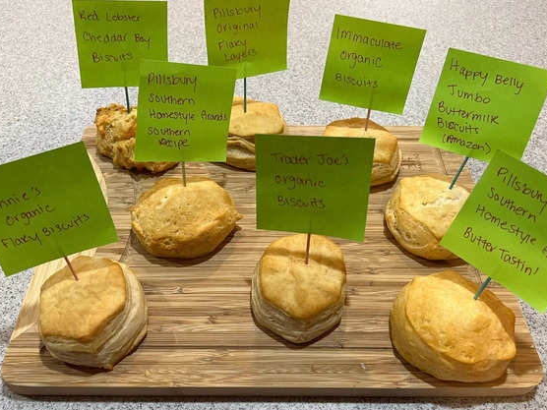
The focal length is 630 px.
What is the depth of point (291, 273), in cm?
39.6
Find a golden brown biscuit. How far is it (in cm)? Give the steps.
Pixel: (453, 328)
Edge pixels: (395, 301), (514, 357)
Apparent span = √((514 − 395)² + (357 − 301)²) = 132 px
Actual span ≈ 7.8 cm
Distance = focal length × actual span ÷ apparent span = 630 × 7.8 ÷ 132 = 37.2 cm
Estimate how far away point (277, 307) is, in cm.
38.5
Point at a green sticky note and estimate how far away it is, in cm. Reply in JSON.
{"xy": [40, 206], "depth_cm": 36.9}
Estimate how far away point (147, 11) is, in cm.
45.3
